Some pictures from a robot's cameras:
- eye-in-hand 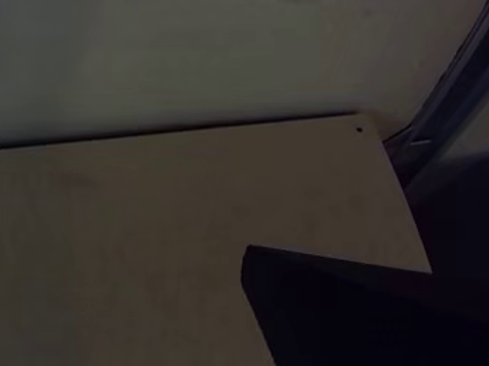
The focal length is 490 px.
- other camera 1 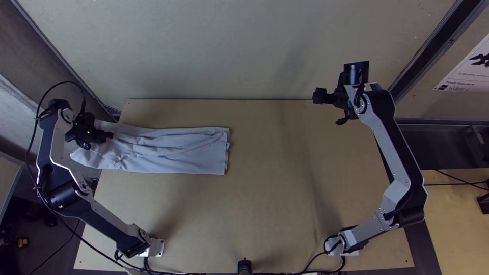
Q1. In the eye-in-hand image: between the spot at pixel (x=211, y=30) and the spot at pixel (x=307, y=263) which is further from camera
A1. the spot at pixel (x=211, y=30)

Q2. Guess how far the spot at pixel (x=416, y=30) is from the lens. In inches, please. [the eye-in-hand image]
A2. about 17.6 inches

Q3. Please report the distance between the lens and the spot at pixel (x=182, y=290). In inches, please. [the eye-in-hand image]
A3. about 14.9 inches

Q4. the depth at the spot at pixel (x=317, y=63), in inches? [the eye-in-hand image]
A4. about 17.6 inches

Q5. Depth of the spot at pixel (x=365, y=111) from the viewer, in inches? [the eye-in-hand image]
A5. about 21.4 inches

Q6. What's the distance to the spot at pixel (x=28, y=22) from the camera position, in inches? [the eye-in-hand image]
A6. about 12.3 inches

